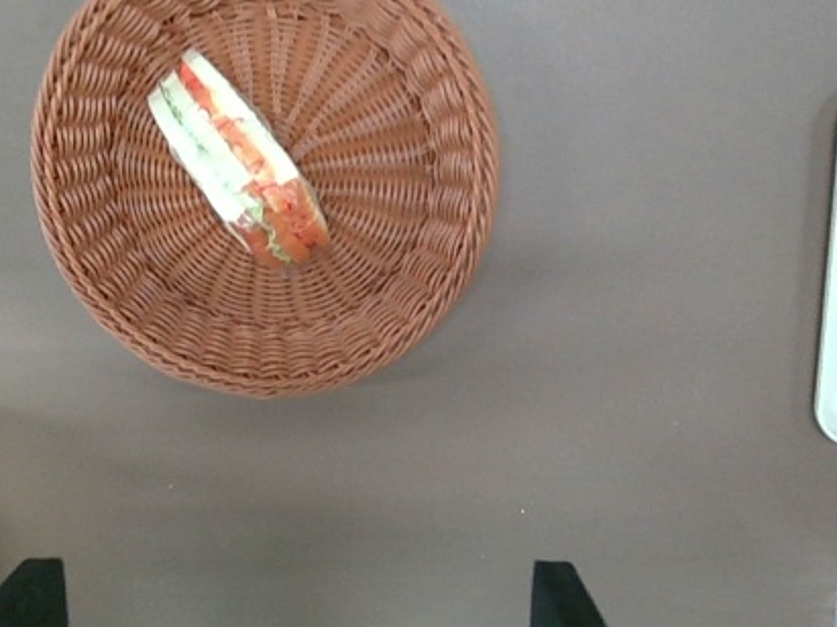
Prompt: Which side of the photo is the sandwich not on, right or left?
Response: right

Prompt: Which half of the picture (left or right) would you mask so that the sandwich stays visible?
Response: right

